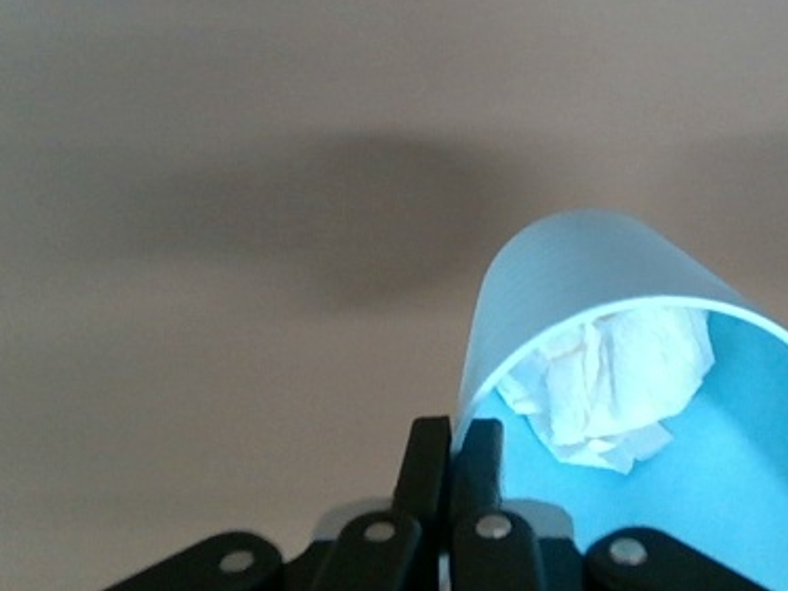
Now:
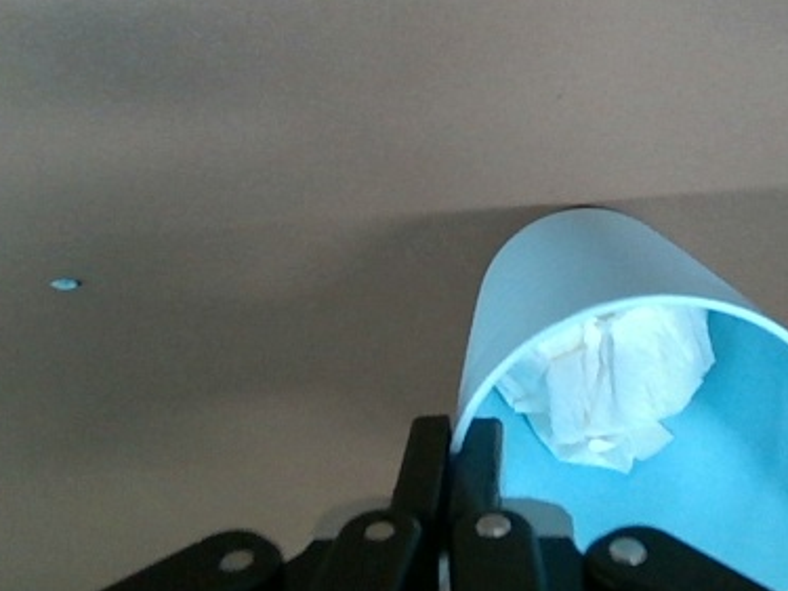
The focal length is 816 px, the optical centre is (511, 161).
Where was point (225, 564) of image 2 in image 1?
on the gripper
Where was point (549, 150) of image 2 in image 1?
[23, 49]
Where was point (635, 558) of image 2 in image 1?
on the gripper
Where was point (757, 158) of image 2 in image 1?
[176, 63]
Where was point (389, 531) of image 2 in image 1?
on the gripper
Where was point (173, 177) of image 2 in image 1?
out of view
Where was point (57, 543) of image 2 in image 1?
out of view
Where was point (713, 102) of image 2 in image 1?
[136, 20]
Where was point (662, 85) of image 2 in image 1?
[98, 5]
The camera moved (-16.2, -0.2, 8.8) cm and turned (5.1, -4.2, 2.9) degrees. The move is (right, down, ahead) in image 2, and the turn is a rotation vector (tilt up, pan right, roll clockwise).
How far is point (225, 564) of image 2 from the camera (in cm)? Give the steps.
Match in image 1: it moves with the camera, so can't triangulate
Depth by eye ≈ 10.7 cm
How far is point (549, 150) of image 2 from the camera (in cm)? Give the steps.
Match in image 1: (23, 49)
Lens distortion: small
With the camera's turn undone = (23, 49) rotated by (-5.1, 4.2, -2.9) degrees = (101, 147)
Parallax in x = 101 - 549 = -448 px
Pixels from centre = 101 - 511 = -410 px
Depth = (focal length · move right - pixels from centre · move ahead) / parallax = (816 · (-16.2) - (-410) · 8.8) / (-448) = (-13219.2 - (-3608)) / (-448) = -9611.2 / (-448) = 21.5 cm
